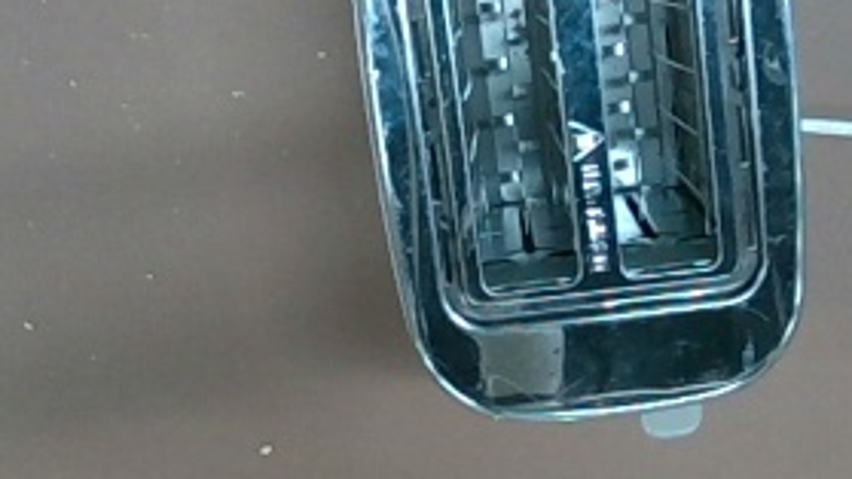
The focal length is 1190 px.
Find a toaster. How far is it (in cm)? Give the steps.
Pixel: (581, 68)
Endpoints: (367, 102), (792, 55)
Size in the image = sqrt((792 - 367)^2 + (102 - 55)^2) = 428 px
Physical size: about 15.3 cm
Distance = focal length * physical size / size in the image = 1190 * 15.3 / 428 = 42.5 cm
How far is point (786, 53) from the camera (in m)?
0.421
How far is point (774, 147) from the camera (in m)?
0.427
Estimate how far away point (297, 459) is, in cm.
64.5
